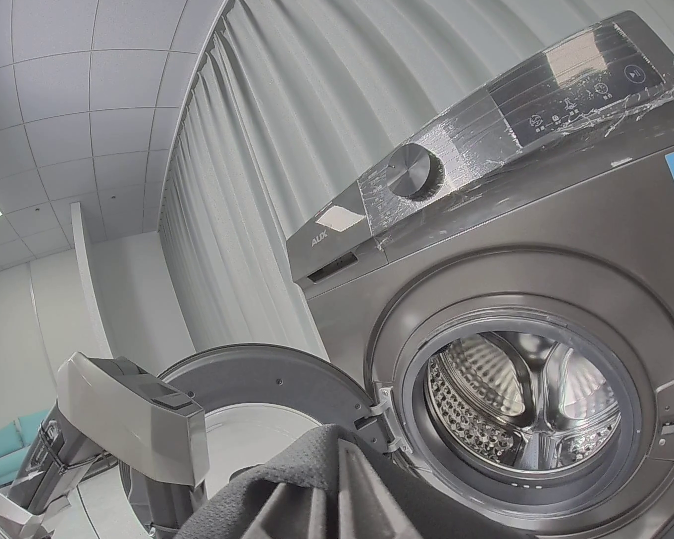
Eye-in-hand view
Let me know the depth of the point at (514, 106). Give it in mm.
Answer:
188 millimetres
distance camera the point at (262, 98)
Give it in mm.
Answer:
1249 millimetres
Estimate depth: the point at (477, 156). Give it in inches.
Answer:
8.7 inches
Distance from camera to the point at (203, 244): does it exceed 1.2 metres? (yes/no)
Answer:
yes
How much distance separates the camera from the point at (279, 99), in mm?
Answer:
1164 millimetres
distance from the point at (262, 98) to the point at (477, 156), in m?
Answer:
1.421 metres
